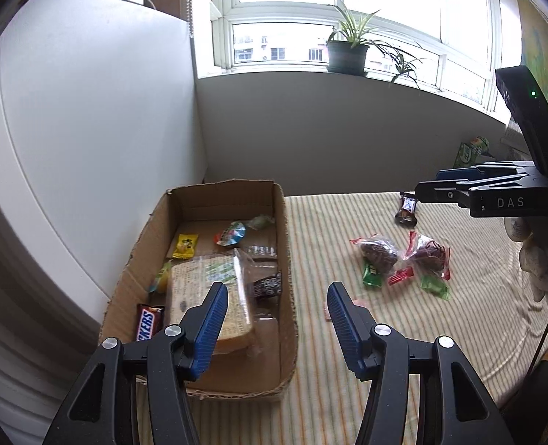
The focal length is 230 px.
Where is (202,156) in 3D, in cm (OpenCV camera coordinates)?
(-23.5, -21.7, 69.1)

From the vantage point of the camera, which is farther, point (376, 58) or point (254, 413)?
point (376, 58)

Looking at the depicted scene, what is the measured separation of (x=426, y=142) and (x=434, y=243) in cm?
74.3

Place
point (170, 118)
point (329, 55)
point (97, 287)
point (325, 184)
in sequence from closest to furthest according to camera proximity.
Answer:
point (97, 287) < point (170, 118) < point (329, 55) < point (325, 184)

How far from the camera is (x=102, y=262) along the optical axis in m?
0.205

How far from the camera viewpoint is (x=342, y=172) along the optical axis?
2.710 ft

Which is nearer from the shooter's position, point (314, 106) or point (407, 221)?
point (407, 221)

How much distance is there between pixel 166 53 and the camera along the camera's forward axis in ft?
1.145

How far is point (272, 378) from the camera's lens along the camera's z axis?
17.0 cm

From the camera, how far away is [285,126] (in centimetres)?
70.1

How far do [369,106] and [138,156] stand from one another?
0.715 m

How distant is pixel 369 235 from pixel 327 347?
0.180 metres

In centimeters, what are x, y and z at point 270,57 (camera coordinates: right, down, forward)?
(-2.8, -103.7, 114.4)

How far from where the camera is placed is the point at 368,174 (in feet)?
2.742

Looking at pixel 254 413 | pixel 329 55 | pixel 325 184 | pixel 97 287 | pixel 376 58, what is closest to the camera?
pixel 254 413

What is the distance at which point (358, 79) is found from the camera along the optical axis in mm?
599

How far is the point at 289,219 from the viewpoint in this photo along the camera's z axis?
0.341 metres

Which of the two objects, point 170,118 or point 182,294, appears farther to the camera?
point 170,118

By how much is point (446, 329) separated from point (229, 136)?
29.64 inches

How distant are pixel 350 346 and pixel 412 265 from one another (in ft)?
0.824

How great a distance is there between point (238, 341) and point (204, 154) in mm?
689

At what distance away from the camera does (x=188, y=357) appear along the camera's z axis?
0.066 meters

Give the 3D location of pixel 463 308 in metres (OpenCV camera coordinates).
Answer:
(0.247, 0.111, 0.201)
